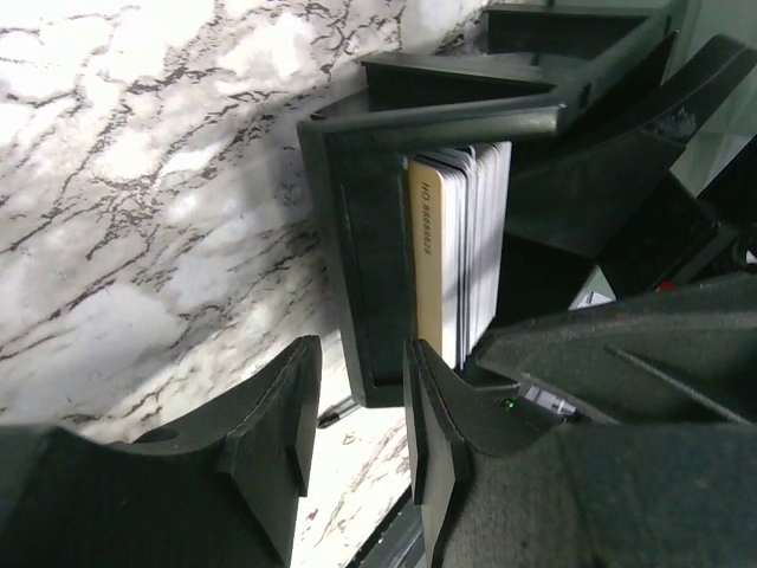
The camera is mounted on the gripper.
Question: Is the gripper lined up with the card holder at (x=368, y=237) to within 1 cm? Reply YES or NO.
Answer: NO

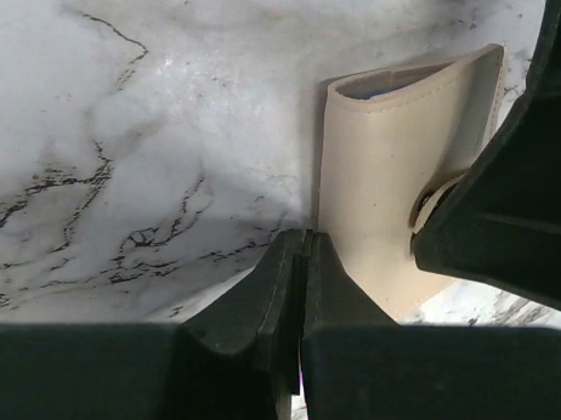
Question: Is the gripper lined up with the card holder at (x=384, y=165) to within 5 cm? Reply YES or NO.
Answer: YES

